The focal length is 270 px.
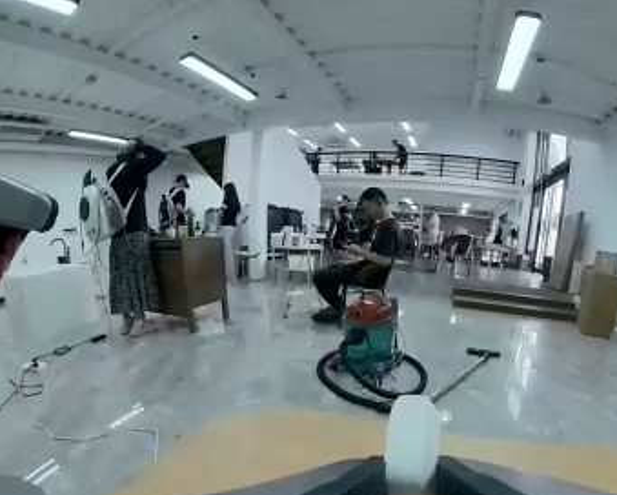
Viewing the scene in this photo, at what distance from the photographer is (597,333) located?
67.57 inches

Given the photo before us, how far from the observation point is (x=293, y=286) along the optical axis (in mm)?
4195

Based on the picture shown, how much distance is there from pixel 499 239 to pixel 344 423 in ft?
19.088

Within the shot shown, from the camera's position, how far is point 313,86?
3.919m

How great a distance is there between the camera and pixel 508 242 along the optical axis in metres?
4.703

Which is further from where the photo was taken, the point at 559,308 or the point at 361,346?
the point at 559,308

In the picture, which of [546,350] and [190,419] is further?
[546,350]

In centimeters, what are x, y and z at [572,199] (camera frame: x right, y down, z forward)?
(420.7, -113.9, 331.1)

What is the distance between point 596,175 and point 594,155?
347 mm

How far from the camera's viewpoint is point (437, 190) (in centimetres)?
525.3

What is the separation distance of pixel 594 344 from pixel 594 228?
204.5cm

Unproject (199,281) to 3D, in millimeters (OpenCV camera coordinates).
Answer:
(-906, 246, 2368)

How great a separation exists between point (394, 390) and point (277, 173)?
4893mm

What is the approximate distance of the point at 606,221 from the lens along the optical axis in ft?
7.409

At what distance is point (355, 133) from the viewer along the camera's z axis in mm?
5971

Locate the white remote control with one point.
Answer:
(414,481)

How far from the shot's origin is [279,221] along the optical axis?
5616 millimetres

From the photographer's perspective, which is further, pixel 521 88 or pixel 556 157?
pixel 556 157
